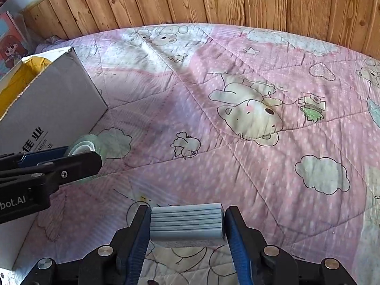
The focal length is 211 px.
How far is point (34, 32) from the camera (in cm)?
59.8
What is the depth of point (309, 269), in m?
0.067
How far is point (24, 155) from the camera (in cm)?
14.5
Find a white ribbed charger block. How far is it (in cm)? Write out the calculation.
Pixel: (187, 226)
Opposite edges: (185, 205), (187, 243)
Size in the image = √((187 − 185)² + (243 − 205)²) = 38 px
Physical size ≈ 2.2 cm
Depth = focal length × physical size / size in the image = 211 × 2.2 / 38 = 12.2 cm
